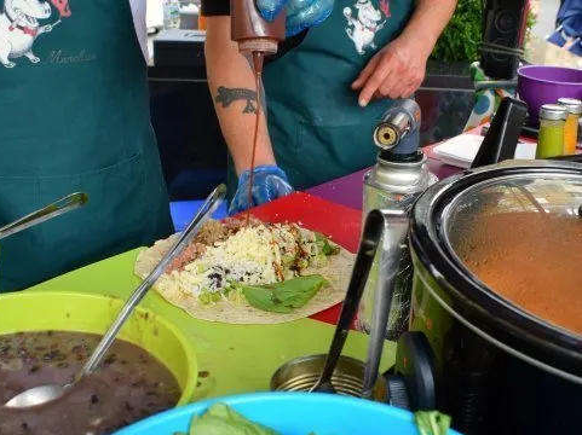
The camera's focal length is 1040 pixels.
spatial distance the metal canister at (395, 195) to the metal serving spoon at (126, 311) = 32cm
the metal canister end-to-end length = 26cm
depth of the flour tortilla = 130cm
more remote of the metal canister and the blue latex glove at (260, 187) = The blue latex glove
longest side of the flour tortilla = 27cm
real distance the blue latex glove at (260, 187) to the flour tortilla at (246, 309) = 40cm
